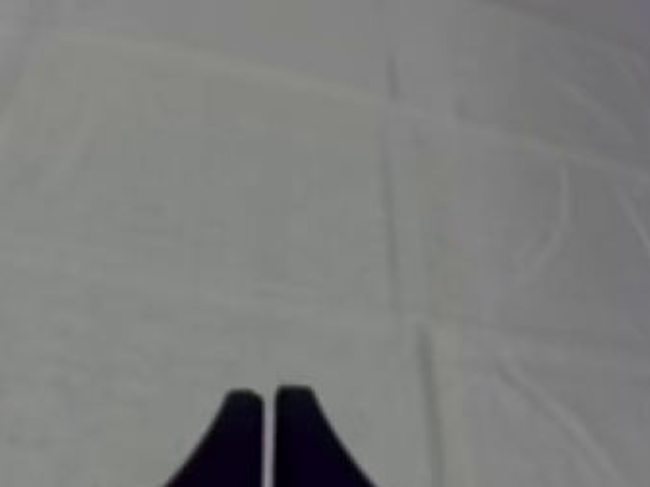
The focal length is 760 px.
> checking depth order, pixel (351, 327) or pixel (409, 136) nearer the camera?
Pixel (351, 327) is nearer the lens.
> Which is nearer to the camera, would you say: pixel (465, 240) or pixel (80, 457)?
That's pixel (80, 457).
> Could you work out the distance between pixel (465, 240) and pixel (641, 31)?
Best guess: 38.8 cm.
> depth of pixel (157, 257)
34.4 cm, roughly.
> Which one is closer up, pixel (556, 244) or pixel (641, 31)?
That's pixel (556, 244).
